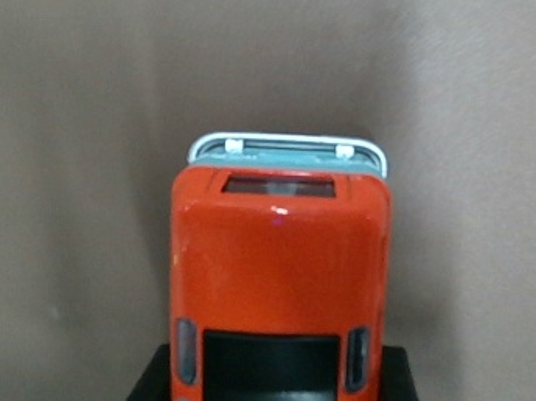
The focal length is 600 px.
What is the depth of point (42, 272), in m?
0.18
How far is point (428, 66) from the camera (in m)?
0.17
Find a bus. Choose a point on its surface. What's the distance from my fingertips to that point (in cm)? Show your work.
Where the fingertips would meet: at (285, 381), depth ≈ 16.4 cm
Bus: at (281, 215), depth ≈ 11.9 cm
Forward = object depth − fingertip depth = 11.9 − 16.4 = -4.5 cm
Right of the fingertips ≈ 0.2 cm
Down from the fingertips ≈ -4.9 cm
Total distance = √(forward² + right² + down²) = √((-4.5)² + 0.2² + (-4.9)²) = 6.7 cm
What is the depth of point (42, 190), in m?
0.17
